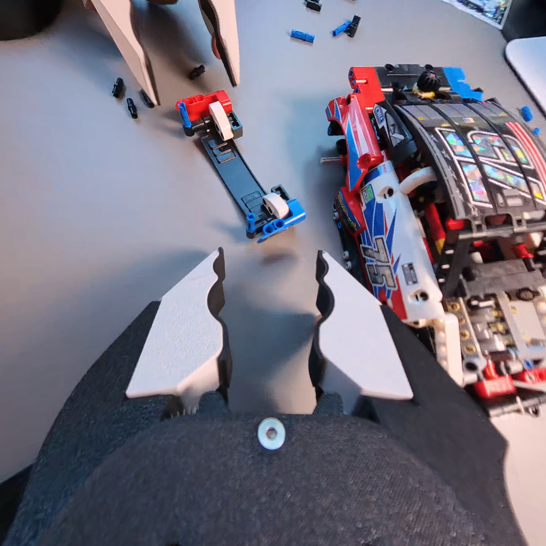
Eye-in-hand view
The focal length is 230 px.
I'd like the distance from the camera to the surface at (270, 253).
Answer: Around 0.169 m
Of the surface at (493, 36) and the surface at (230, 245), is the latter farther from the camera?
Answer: No
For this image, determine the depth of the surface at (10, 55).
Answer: Around 0.187 m
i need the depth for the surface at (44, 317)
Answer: Around 0.142 m
